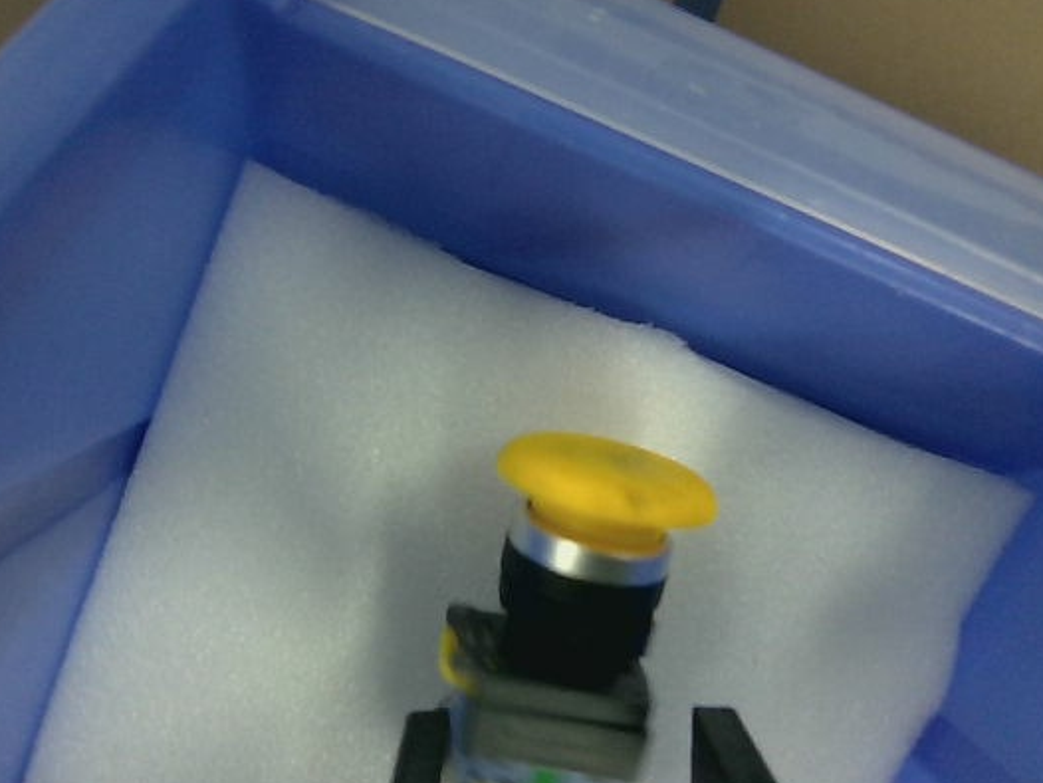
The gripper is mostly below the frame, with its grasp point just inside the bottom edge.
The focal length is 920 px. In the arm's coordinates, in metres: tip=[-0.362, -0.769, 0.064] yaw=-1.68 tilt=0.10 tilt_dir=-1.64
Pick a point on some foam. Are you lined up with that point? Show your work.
Foam: pixel (314, 500)
Spot straight below the gripper: (569, 762)
Offset right in the picture ~ -0.045 m
Offset up in the picture ~ 0.042 m
Picture right, in the arm's axes = (cos(yaw), sin(yaw)) = (cos(-1.68), sin(-1.68)) = (-0.109, -0.994)
Picture up, in the arm's axes = (-sin(yaw), cos(yaw)) = (0.994, -0.109)
Move = offset right * picture right + offset up * picture up = -0.045 * (-0.109, -0.994) + 0.042 * (0.994, -0.109) = (0.047, 0.040) m
Goal = tip + move = (-0.362, -0.769) + (0.047, 0.040) = (-0.315, -0.729) m
Distance to move = sqrt(0.047**2 + 0.040**2) = 0.062 m
Lined up (within 0.02 m)? 0.062 >= 0.02, so no
